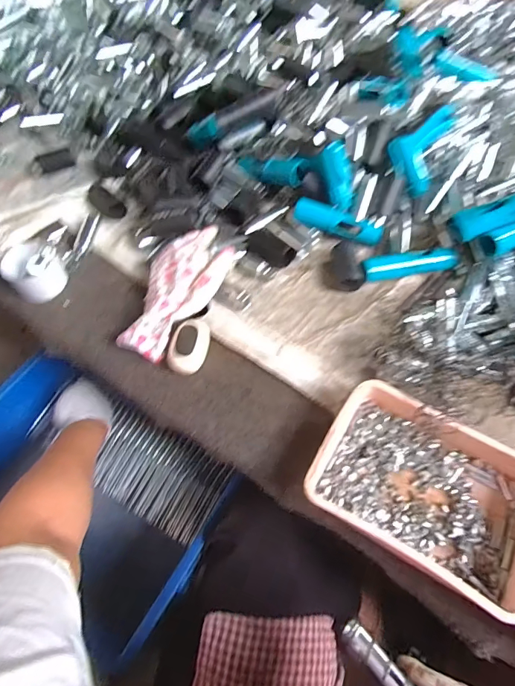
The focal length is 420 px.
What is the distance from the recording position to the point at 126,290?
0.571 metres

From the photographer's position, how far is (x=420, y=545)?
0.387 metres

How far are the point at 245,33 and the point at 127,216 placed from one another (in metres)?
0.543

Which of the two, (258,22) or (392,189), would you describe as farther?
(258,22)

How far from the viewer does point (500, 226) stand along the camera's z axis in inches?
19.98

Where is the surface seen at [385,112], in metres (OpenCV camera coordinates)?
(0.178, -0.319, 0.579)

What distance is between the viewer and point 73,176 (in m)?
0.714

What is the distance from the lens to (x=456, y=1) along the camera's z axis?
0.888 m

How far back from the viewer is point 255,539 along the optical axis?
19.60 inches

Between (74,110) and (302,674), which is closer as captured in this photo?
(302,674)

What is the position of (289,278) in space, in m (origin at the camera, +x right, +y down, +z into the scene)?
(0.044, -0.088, 0.571)

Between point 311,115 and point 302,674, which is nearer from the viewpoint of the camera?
point 302,674

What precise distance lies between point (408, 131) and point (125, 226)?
1.463 ft

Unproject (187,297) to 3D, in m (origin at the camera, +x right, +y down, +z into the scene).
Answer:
(-0.084, -0.054, 0.502)

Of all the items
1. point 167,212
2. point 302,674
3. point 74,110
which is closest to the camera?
point 302,674

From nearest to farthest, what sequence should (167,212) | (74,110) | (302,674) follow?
(302,674) → (167,212) → (74,110)

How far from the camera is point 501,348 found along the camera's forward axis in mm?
475

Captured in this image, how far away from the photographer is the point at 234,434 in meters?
0.462

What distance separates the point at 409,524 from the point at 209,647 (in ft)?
0.878

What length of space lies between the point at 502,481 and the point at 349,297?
0.884 ft

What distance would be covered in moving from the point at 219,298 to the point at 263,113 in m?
0.312

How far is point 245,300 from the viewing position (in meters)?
0.533

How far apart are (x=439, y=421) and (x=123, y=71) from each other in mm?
828
